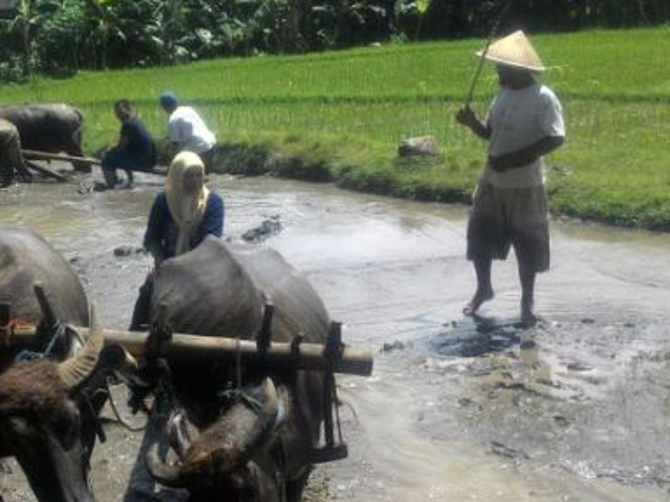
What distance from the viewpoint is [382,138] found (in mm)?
15028

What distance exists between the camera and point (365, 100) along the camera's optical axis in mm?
18403

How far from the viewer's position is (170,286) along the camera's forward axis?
552 cm

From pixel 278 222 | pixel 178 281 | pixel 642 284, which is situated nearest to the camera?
pixel 178 281

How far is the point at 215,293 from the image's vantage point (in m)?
5.24

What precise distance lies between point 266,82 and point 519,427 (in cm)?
1606

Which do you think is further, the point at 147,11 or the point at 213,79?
the point at 147,11

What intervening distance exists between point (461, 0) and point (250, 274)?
1102 inches

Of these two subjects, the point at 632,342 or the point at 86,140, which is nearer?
the point at 632,342

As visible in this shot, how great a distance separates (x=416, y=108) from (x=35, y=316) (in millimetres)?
12373

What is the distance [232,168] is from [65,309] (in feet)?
31.0

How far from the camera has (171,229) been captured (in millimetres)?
6696

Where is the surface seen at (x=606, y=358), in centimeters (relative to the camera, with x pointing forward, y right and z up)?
(767, 168, -67)

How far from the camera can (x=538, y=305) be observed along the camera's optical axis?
8.81m

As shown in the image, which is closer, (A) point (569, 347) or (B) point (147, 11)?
(A) point (569, 347)

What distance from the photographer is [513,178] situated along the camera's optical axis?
7966 millimetres

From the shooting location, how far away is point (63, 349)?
4902 mm

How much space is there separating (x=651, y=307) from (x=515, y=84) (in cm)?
205

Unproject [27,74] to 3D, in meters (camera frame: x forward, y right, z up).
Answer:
(27.64, -7.20, 4.15)

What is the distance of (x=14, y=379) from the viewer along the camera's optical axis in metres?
4.48

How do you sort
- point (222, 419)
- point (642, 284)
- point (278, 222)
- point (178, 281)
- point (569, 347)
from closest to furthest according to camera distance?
1. point (222, 419)
2. point (178, 281)
3. point (569, 347)
4. point (642, 284)
5. point (278, 222)

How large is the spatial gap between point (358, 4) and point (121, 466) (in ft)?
87.1

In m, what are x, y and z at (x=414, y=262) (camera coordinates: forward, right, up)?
(10.18, 0.66, -0.10)
